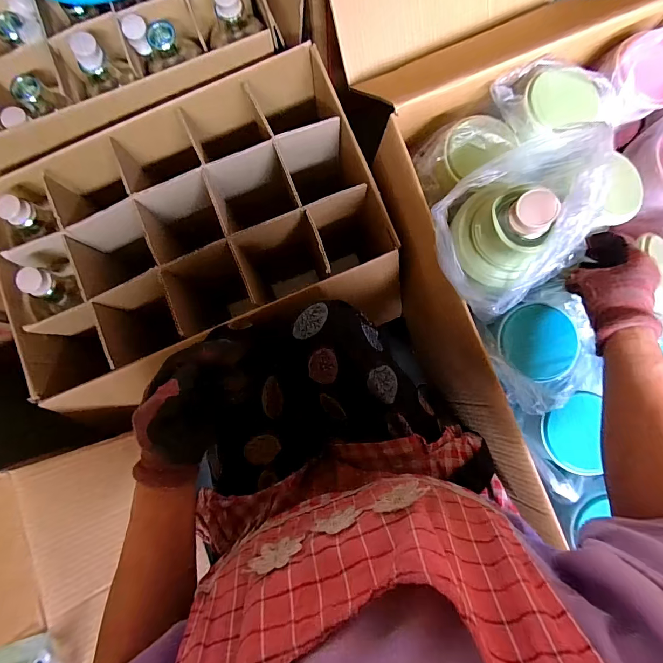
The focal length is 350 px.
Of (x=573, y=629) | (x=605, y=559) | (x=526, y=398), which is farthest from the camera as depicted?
(x=526, y=398)

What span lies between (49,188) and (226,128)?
29.3 centimetres

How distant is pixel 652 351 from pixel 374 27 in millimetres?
607

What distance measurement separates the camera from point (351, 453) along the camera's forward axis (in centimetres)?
41.7

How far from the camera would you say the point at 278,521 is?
30.1 centimetres

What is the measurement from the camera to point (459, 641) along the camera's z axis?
17.1 centimetres

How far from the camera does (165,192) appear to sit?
20.96 inches

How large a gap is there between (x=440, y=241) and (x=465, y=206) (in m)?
0.047

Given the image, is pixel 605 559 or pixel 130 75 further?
pixel 130 75

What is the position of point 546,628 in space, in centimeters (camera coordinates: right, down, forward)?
(10.5, 14.5, 17.1)

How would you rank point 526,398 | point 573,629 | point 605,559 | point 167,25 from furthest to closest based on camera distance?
point 167,25 > point 526,398 > point 605,559 > point 573,629

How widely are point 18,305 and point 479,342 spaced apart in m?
0.670

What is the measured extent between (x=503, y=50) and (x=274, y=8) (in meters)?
0.426

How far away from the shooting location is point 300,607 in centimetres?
20.2

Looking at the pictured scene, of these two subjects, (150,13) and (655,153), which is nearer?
(655,153)

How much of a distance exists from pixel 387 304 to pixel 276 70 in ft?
1.326

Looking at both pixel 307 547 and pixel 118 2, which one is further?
pixel 118 2

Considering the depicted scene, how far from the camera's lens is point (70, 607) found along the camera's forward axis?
44.0cm

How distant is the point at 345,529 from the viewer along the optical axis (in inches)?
9.49

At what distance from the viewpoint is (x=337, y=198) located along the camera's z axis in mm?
525

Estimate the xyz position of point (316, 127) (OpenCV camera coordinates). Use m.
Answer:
(-0.025, -0.318, 0.559)

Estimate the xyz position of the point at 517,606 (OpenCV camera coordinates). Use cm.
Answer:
(9.8, 14.5, 18.5)

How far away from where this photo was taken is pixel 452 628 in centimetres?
17.7
